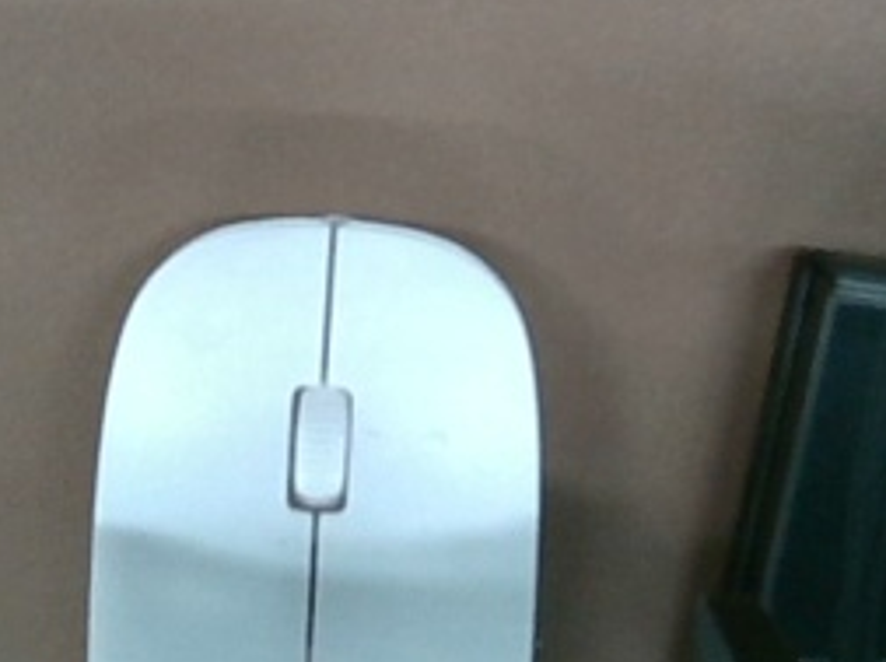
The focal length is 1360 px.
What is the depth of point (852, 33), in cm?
17.9
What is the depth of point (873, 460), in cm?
17.1
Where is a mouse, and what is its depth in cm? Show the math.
Pixel: (320, 432)
Opposite edges: (93, 589), (533, 610)
Size in the image = √((533 − 93)² + (610 − 589)²) = 441 px
Real size ≈ 5.5 cm
Distance from the camera = focal length × real size ÷ size in the image = 1360 × 5.5 ÷ 441 = 17.0 cm
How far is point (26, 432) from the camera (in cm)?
19.0
